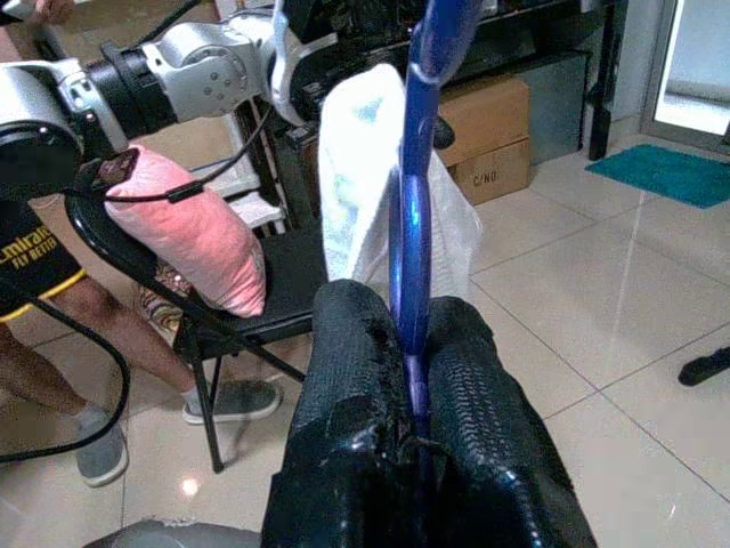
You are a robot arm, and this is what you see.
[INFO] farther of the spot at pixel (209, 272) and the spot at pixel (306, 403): the spot at pixel (209, 272)
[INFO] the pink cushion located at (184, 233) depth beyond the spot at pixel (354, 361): 75.6 centimeters
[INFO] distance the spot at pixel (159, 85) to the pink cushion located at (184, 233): 54.6 centimeters
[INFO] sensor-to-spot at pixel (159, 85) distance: 31.2 centimeters
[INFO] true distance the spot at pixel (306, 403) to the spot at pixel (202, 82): 31.6 centimeters
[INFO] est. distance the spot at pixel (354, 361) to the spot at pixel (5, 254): 104.8 centimeters
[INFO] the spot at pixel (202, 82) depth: 32.2 centimeters
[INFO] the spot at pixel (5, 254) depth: 86.2 centimeters
